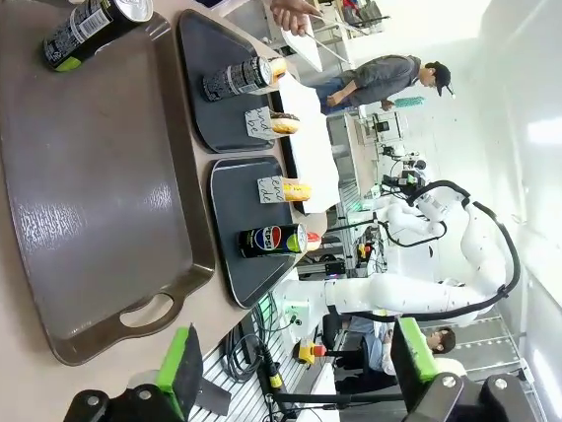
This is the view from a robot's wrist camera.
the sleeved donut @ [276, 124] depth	0.740 meters
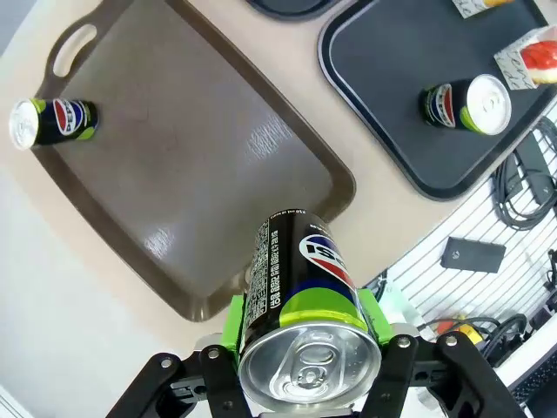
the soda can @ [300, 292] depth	0.110 meters
